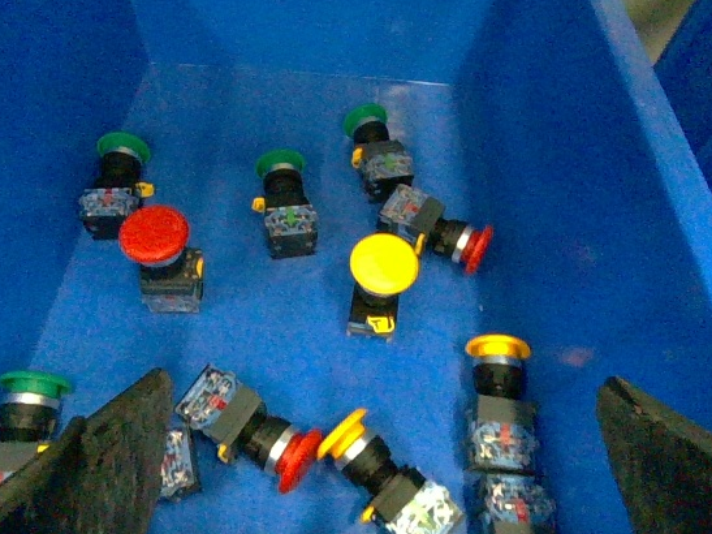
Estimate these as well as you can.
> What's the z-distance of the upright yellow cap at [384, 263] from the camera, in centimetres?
30.6 cm
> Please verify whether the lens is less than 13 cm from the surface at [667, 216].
No
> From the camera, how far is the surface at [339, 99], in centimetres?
48.7 cm
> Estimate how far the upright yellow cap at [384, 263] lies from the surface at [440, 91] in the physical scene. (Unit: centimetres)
26.4 cm
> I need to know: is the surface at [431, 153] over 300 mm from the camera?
Yes
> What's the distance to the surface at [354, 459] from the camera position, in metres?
0.267 m
